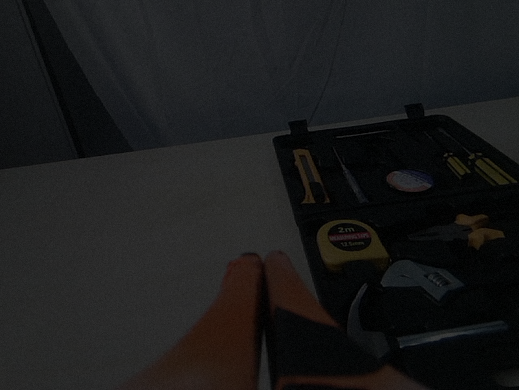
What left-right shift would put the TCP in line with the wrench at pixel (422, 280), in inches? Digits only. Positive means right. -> 5
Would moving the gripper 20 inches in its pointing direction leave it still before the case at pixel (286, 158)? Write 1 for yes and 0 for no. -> 0
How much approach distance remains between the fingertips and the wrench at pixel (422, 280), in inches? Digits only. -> 7
